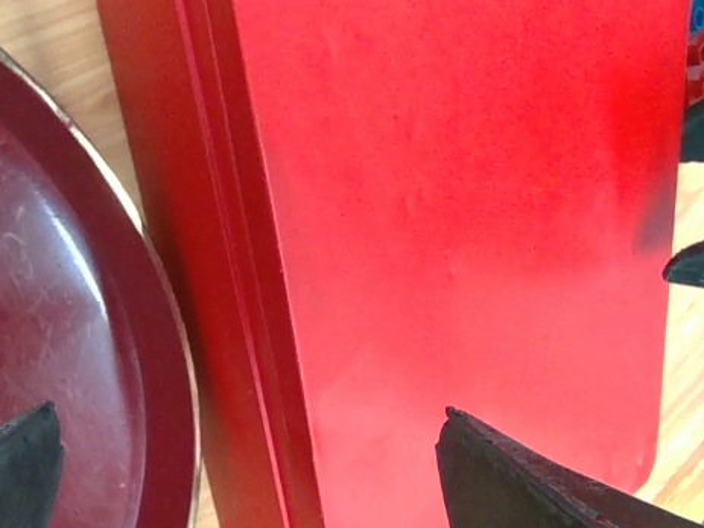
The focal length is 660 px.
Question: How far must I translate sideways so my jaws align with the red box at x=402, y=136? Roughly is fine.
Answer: From here, 0.04 meters to the right.

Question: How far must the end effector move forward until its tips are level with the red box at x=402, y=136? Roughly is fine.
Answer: Approx. 0.08 meters.

